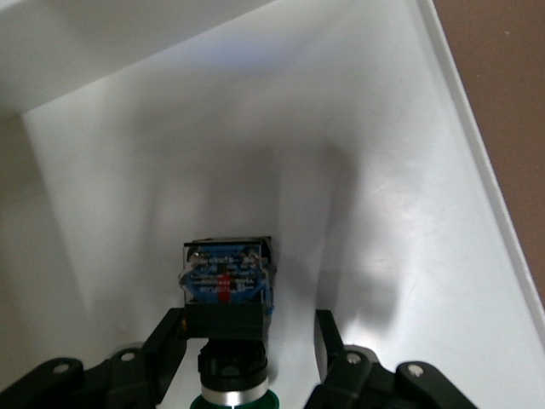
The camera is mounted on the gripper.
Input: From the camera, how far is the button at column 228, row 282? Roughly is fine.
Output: approximately 0.13 metres
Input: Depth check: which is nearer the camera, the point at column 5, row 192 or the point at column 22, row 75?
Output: the point at column 22, row 75
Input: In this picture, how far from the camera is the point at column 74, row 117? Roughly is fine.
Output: approximately 0.17 metres
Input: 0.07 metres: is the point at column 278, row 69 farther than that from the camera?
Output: yes
